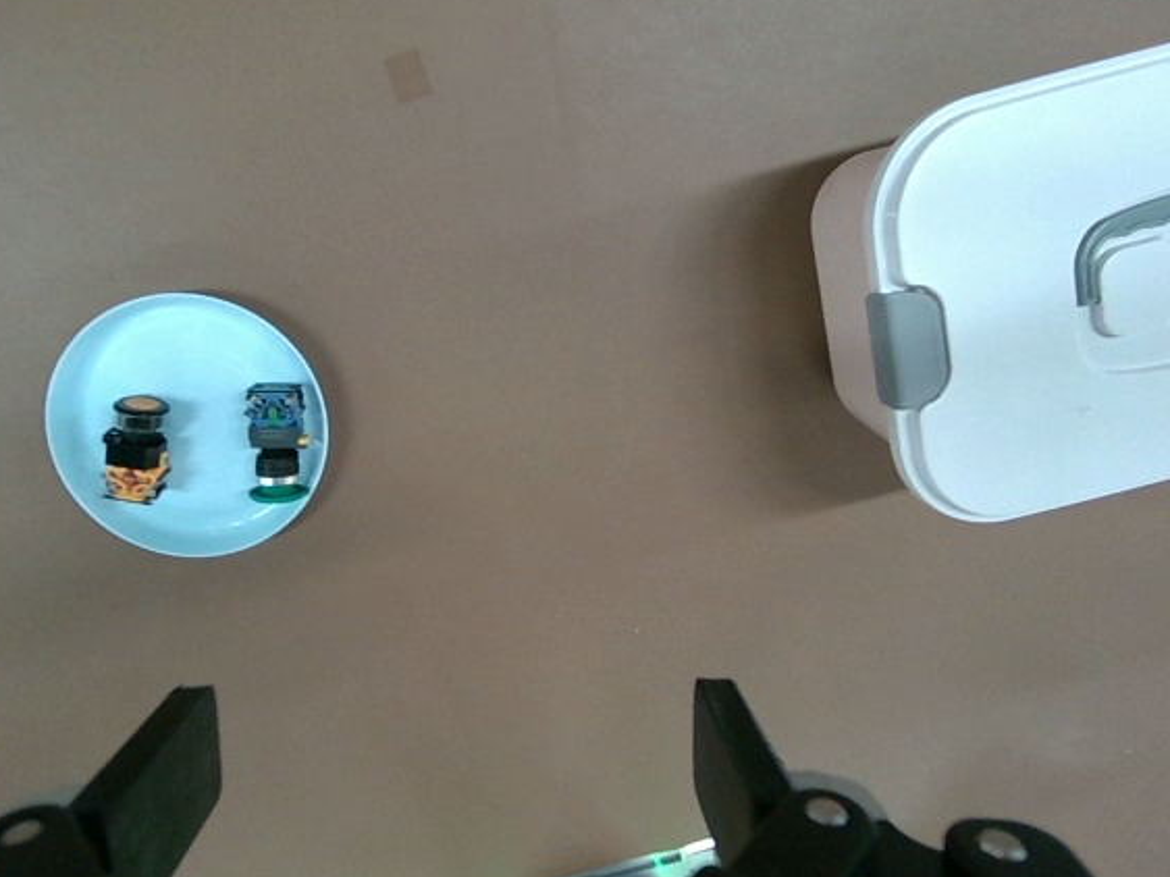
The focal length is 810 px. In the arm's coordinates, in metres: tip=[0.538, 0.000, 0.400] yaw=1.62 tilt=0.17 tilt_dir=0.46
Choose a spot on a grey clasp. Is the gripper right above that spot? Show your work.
Grey clasp: at (911, 350)
Spot straight below the gripper: (455, 340)
Offset right in the picture ≈ 0.247 m
Offset up in the picture ≈ 0.014 m
Picture right, in the arm's axes = (cos(yaw), sin(yaw)) = (cos(1.62), sin(1.62)) = (-0.049, 0.999)
Picture up, in the arm's axes = (-sin(yaw), cos(yaw)) = (-0.999, -0.049)
Move = offset right × picture right + offset up × picture up = 0.247 × (-0.049, 0.999) + 0.014 × (-0.999, -0.049) = (-0.026, 0.246) m
Target = tip + move = (0.538, 0.000) + (-0.026, 0.246) = (0.512, 0.246) m
Distance to move = √((-0.026)² + 0.246²) = 0.247 m
Lined up (within 0.02 m)? 0.247 ≥ 0.02, so no
